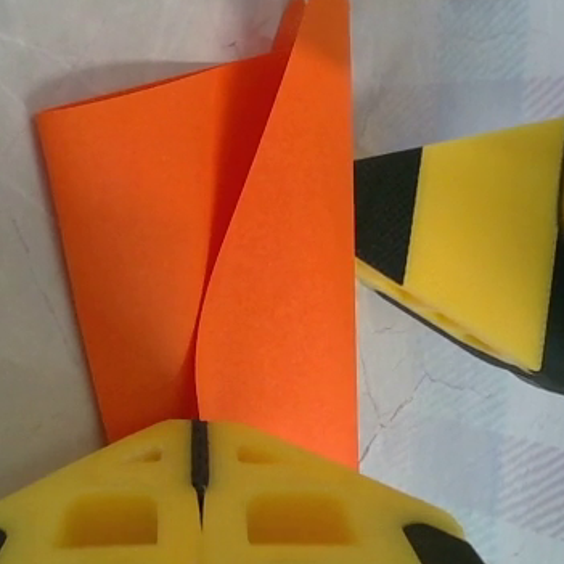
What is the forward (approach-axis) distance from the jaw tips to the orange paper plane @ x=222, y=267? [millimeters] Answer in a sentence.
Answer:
The forward distance from the fingertips along the approach axis to the orange paper plane @ x=222, y=267 is 17 millimeters.
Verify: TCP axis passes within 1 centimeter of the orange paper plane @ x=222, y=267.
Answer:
no
